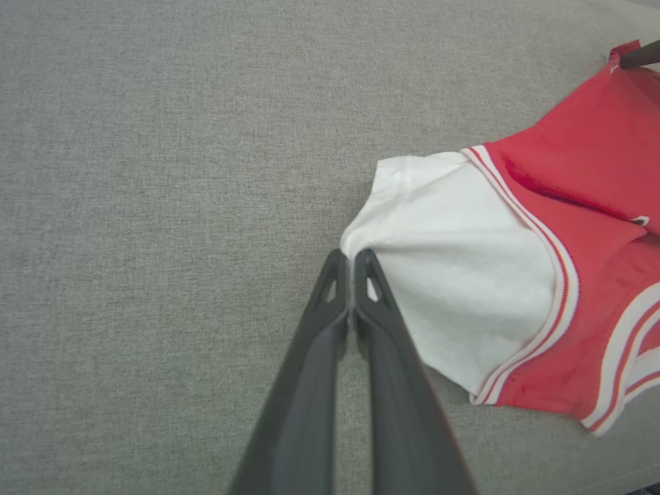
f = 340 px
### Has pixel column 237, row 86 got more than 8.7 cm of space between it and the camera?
Yes.

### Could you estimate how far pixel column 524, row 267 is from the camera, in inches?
6.1 in.

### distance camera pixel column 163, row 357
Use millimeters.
148 mm.

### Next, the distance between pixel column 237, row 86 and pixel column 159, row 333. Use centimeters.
14.4 cm.

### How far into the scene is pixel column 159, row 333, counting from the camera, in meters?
0.150 m.

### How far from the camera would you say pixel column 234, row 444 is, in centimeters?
14.5 cm.

